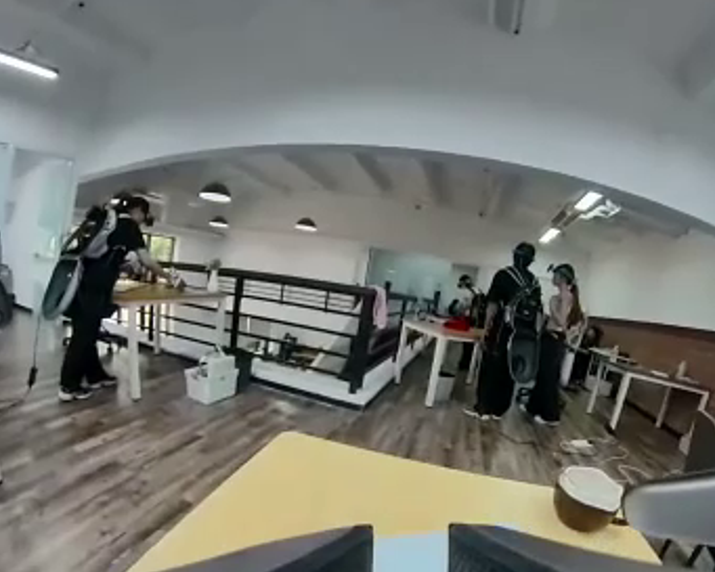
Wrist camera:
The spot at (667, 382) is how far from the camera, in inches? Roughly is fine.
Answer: Roughly 94 in from the viewpoint.
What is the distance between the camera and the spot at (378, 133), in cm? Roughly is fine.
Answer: It's about 273 cm away.
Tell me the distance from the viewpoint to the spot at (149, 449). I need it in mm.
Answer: I'd say 1560 mm.
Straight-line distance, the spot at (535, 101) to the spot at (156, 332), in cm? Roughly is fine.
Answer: That's roughly 428 cm.
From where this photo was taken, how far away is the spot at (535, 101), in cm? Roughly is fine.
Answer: About 233 cm.
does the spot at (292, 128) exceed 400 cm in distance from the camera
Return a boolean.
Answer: False
